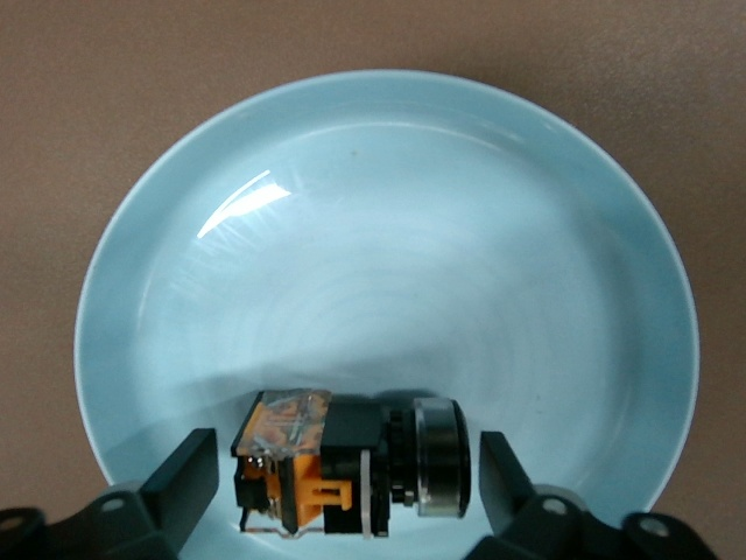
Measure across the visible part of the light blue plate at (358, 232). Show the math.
True size ≈ 17.5 cm
Edges: (78, 315), (694, 315)
Apparent size = 694 - 78 = 616 px
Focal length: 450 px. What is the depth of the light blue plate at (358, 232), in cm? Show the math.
Distance = focal length * true size / apparent size = 450 * 17.5 / 616 = 12.8 cm
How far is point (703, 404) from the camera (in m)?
0.156
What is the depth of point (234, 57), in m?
0.130
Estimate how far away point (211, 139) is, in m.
0.119
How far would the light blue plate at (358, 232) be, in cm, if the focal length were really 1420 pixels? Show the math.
Distance = focal length * true size / apparent size = 1420 * 17.5 / 616 = 40.3 cm
